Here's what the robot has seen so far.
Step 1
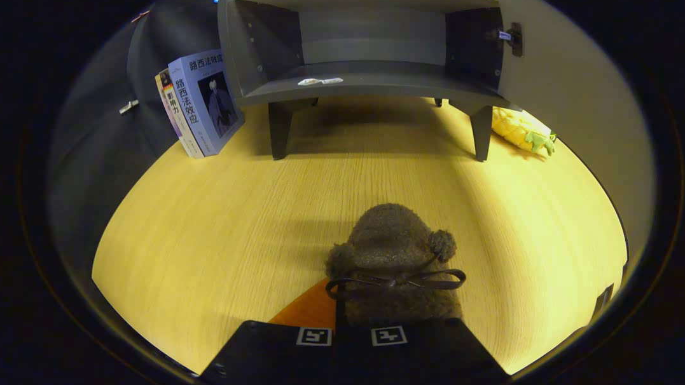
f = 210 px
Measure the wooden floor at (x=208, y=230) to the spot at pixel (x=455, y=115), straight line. roughly 55.0 centimetres
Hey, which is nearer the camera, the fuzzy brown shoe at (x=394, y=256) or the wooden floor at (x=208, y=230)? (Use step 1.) The fuzzy brown shoe sits closer.
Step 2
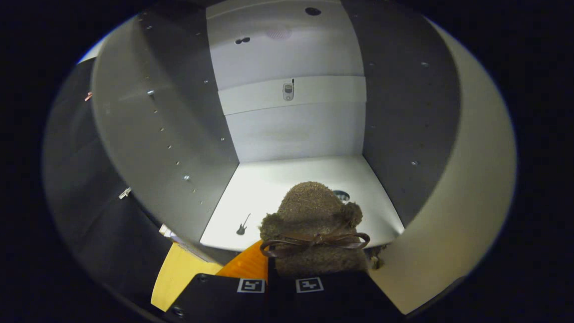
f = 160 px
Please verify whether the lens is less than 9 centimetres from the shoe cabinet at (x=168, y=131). nope
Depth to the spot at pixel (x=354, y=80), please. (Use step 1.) Around 23.4 centimetres.
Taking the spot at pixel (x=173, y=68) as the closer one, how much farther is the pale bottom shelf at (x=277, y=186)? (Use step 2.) The pale bottom shelf at (x=277, y=186) is farther by 16.1 centimetres.
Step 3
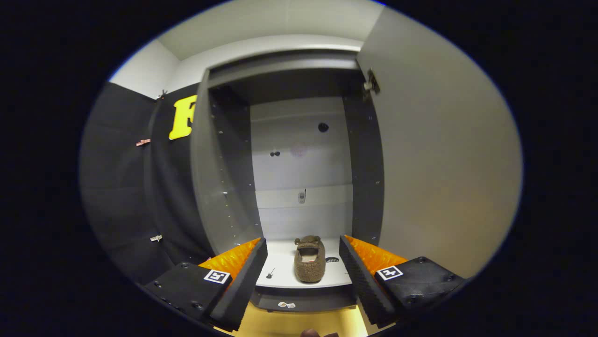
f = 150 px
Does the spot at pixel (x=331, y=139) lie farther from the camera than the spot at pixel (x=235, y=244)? yep
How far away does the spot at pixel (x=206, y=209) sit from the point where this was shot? Estimated at 23.6 centimetres.
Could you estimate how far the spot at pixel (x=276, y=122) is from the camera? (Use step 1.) The camera is 30.5 centimetres from the spot at pixel (x=276, y=122).
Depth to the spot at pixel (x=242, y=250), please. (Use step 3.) Somewhere near 11.7 centimetres.
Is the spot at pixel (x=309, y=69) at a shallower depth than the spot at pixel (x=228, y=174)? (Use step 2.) yep
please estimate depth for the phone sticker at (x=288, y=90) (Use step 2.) Looks like 32.9 centimetres.
